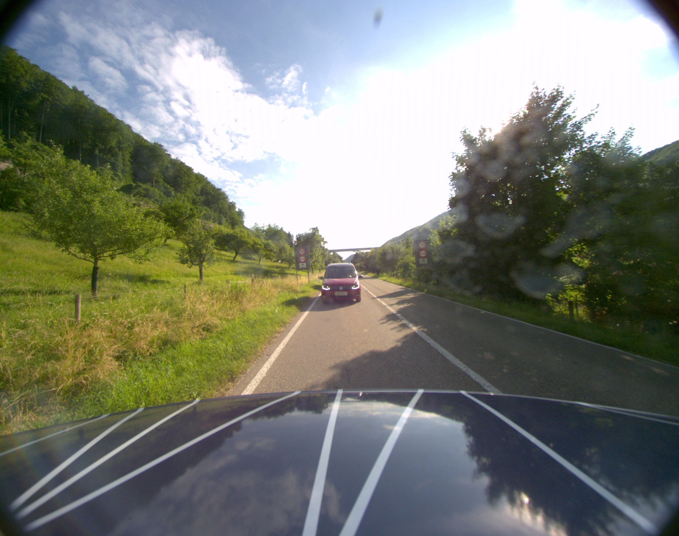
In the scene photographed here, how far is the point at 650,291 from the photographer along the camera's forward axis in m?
5.49

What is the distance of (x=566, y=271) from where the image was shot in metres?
9.49

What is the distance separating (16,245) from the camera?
17191mm

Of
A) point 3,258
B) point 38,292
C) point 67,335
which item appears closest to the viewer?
point 67,335

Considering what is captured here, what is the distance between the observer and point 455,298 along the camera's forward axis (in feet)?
34.4

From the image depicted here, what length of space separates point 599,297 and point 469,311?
3.31 metres

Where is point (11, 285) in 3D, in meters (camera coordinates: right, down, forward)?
(-12.47, 0.55, 9.02)

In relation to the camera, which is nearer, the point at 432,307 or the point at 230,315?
the point at 230,315

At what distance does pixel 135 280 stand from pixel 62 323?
1280 centimetres

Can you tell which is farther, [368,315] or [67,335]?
[368,315]

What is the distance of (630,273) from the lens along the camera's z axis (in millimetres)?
4913

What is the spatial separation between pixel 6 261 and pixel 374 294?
20.8 m

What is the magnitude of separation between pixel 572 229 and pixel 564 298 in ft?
18.1

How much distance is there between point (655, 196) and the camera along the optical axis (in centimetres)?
638

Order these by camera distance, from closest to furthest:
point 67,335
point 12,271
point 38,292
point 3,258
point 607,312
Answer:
point 67,335 < point 607,312 < point 38,292 < point 12,271 < point 3,258

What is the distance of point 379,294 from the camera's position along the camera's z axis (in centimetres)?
1445

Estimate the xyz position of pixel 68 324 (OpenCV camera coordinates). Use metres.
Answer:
(-6.09, 1.21, 5.33)

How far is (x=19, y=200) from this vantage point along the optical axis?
93.9 feet

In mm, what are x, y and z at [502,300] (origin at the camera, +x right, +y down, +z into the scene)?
(8368, 1515, 12320)

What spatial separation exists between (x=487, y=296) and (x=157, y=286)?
20097mm

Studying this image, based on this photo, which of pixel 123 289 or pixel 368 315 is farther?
pixel 123 289

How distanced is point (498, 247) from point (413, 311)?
13.3 ft

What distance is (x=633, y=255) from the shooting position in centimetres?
464
